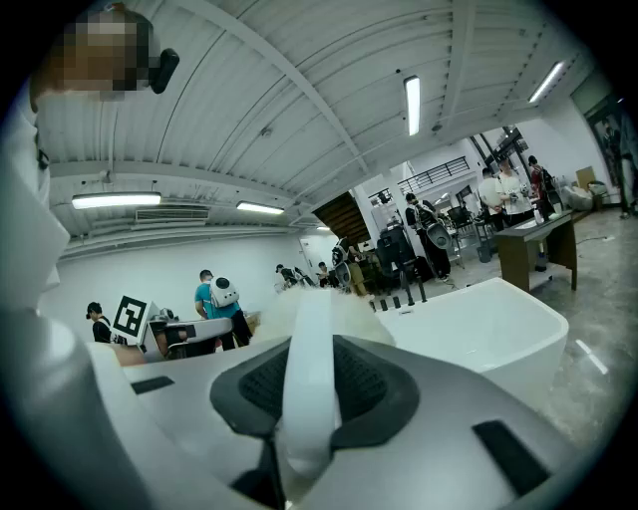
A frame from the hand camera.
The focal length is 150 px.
Comparing the surface at x=247, y=329 with the surface at x=393, y=292, the nearer to the camera is the surface at x=247, y=329.
Between the surface at x=348, y=277 and the surface at x=296, y=191, the distance is 7 ft.
The surface at x=218, y=153 sits 5 ft from the camera.
In camera coordinates, the surface at x=296, y=191 has a depth of 11 ft.
